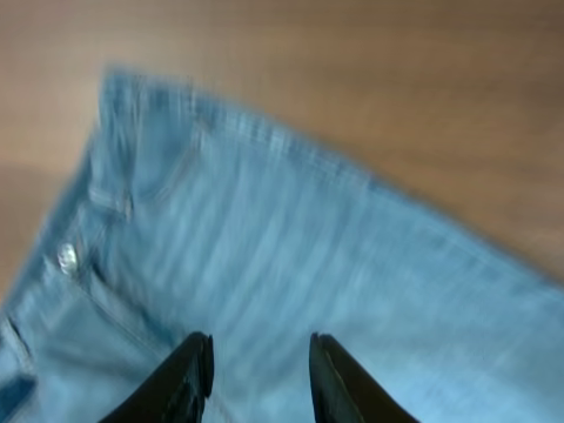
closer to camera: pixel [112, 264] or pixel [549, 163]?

pixel [549, 163]

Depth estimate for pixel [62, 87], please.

about 376 mm

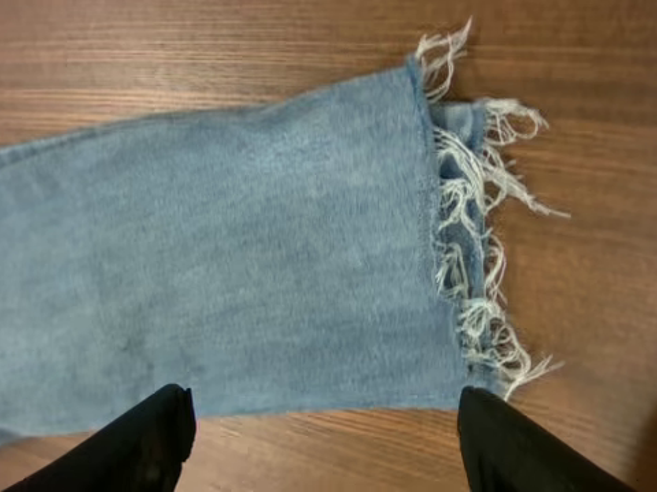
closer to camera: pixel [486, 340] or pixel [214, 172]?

pixel [486, 340]

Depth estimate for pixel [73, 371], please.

about 260 mm

